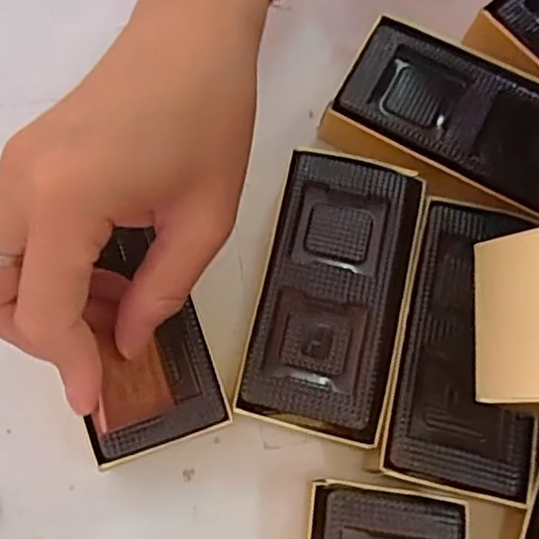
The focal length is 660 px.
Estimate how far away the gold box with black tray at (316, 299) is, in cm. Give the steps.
Opposite edges: (368, 160), (305, 432)
Real size: about 11.8 cm
Size in pixels = sqrt((368 - 305)^2 + (432 - 160)^2) = 279 px
Depth = focal length * real size / size in pixels = 660 * 11.8 / 279 = 27.9 cm
